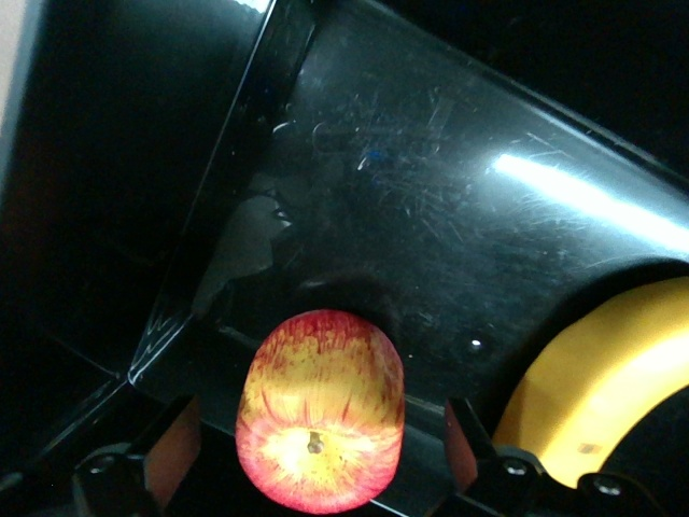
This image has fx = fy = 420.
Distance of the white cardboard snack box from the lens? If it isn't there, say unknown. unknown
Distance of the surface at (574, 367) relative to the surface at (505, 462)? 3.3 inches
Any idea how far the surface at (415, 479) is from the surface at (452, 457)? 4.1 inches
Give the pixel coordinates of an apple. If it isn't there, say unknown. (320, 421)
